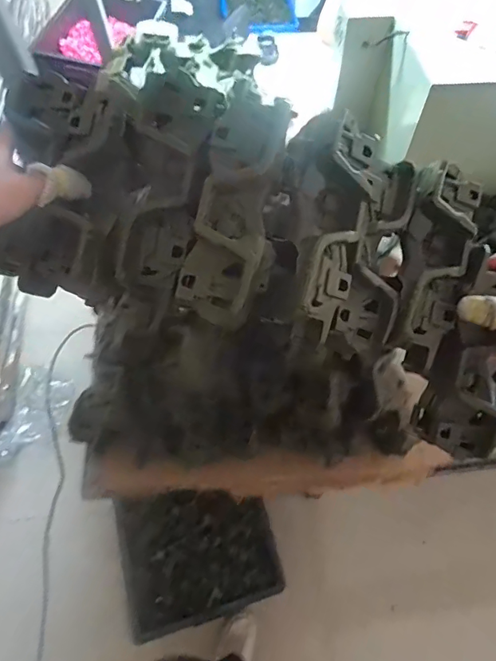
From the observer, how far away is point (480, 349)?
37.0 centimetres

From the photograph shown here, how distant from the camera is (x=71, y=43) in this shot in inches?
67.35

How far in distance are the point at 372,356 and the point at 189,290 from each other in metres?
0.335

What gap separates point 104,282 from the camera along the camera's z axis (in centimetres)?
36.1

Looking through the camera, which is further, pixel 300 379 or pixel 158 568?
pixel 158 568

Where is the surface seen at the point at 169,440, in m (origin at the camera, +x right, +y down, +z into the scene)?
(-0.101, 0.143, 0.600)

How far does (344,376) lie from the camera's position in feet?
1.894

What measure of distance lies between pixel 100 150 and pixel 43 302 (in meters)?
1.324

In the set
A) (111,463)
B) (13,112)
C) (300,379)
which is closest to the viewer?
(13,112)

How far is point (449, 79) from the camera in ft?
2.204

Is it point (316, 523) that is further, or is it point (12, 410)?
point (12, 410)

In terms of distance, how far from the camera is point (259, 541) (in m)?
1.138

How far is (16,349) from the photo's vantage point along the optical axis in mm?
1454

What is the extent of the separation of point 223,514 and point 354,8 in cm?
113.2

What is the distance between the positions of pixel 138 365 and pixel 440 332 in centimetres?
35.3

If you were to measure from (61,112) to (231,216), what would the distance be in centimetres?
17.2

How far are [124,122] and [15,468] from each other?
4.156 feet

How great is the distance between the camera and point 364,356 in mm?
586

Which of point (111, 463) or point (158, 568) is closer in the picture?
point (111, 463)

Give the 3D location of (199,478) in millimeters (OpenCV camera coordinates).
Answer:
(-67, 206, 644)

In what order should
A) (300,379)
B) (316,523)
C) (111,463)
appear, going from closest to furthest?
(300,379) → (111,463) → (316,523)

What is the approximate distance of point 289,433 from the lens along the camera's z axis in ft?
1.998

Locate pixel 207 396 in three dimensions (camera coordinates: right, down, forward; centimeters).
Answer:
(-4.9, 8.1, 56.0)
